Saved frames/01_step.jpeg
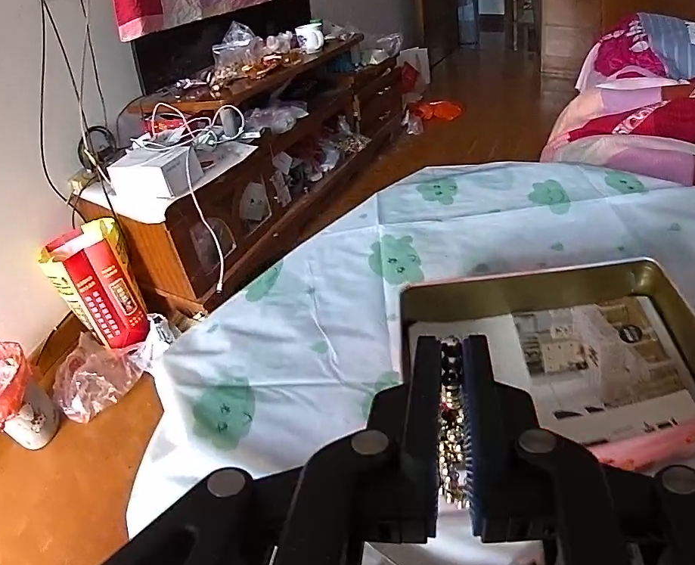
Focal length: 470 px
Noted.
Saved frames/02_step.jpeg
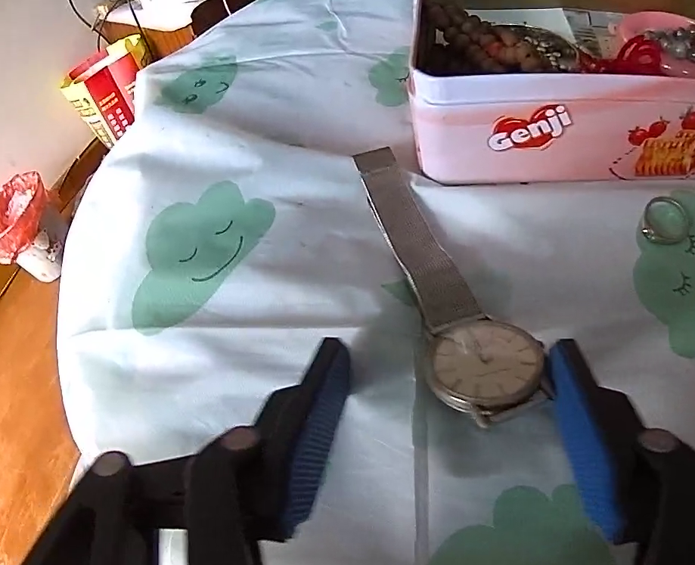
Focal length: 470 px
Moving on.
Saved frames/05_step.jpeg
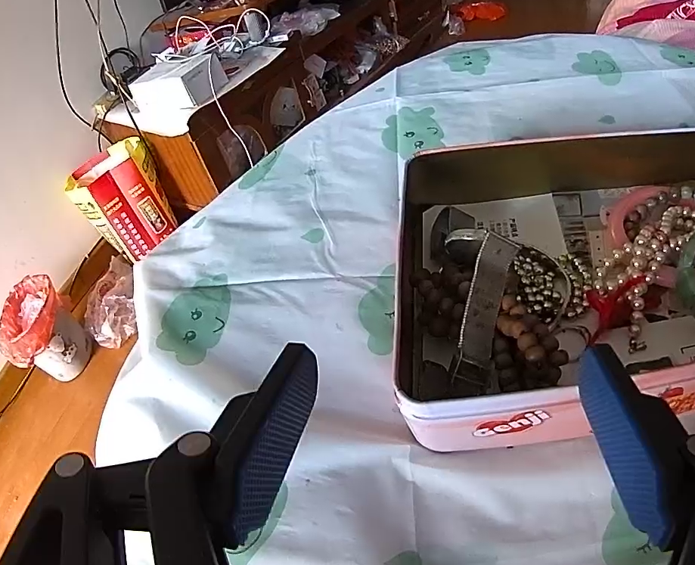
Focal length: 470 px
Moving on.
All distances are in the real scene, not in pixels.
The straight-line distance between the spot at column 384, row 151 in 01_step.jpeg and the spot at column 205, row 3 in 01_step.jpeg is 1.1 meters.
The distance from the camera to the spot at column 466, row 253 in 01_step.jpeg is 0.4 meters.
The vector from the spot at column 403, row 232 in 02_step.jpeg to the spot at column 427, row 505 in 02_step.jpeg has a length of 0.1 meters.
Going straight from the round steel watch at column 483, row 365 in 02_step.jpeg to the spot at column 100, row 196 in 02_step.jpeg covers 0.2 meters.
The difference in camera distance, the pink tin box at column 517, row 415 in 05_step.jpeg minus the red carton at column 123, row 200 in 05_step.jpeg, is -1.0 meters.
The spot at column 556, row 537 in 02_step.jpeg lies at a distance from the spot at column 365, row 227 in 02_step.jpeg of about 0.1 meters.
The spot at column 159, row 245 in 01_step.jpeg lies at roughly 1.2 meters from the camera.
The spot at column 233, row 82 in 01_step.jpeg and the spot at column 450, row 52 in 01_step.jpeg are 2.7 meters apart.
